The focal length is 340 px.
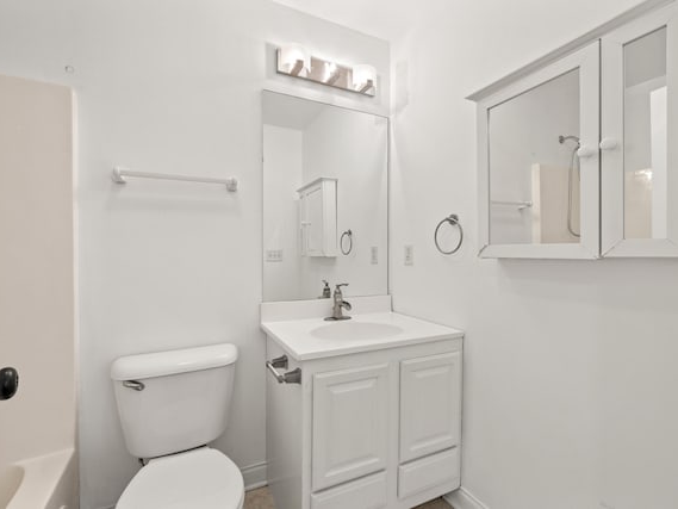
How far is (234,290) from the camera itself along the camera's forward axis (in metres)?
1.69

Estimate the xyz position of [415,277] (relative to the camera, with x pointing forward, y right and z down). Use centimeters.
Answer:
(188, 41, 12)

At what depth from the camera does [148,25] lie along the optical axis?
1537 millimetres

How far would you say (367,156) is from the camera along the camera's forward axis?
2.07 meters

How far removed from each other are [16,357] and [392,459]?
1.51 m

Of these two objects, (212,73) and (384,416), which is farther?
(212,73)

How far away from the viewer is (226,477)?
120 centimetres

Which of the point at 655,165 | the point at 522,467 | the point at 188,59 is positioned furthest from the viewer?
the point at 188,59

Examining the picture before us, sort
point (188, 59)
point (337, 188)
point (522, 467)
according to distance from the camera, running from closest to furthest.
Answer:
point (522, 467) → point (188, 59) → point (337, 188)

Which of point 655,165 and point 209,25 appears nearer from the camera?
point 655,165

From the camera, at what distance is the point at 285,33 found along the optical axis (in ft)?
5.97

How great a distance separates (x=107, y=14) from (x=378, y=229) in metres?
1.65

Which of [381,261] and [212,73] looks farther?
[381,261]

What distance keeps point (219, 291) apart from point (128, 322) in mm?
406

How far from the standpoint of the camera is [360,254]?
2041mm

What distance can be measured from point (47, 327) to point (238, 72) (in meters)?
1.42

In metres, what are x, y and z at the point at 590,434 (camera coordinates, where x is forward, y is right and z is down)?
(1.13, 0.81, 0.58)

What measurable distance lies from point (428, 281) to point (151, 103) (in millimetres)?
1574

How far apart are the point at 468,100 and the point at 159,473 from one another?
1.93 m

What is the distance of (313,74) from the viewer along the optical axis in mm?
1891

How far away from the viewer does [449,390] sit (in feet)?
5.02

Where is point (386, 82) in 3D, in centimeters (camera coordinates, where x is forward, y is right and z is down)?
(210, 29, -105)

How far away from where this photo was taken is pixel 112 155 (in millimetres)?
1461
